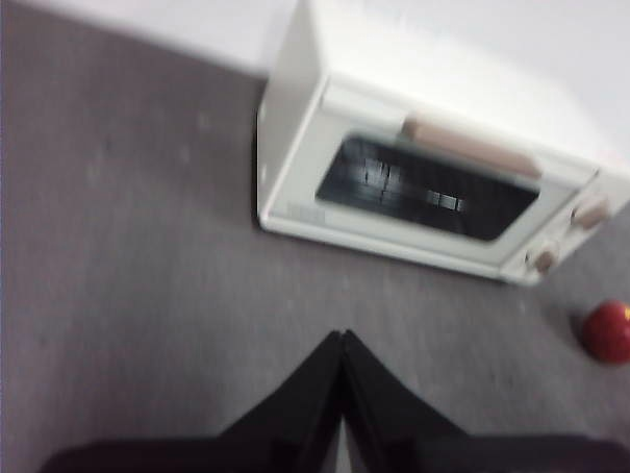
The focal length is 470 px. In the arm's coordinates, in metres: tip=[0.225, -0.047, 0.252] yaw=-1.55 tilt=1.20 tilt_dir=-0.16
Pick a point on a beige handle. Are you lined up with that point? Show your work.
Beige handle: pixel (501, 158)
Spot straight below the gripper: below the image
Gap right in the image ≈ 0.186 m
Gap up in the image ≈ 0.296 m
Image right, in the arm's axes = (cos(yaw), sin(yaw)) = (cos(-1.55), sin(-1.55)) = (0.021, -1.000)
Image up, in the arm's axes = (-sin(yaw), cos(yaw)) = (1.000, 0.021)
Move = gap right * image right + gap up * image up = 0.186 * (0.021, -1.000) + 0.296 * (1.000, 0.021) = (0.300, -0.180) m
Target = tip + move = (0.225, -0.047) + (0.300, -0.180) = (0.525, -0.227) m
Length of the move = sqrt(0.300^2 + (-0.180)^2) = 0.350 m
Lined up (within 0.02 m)? 0.350 >= 0.02, so no
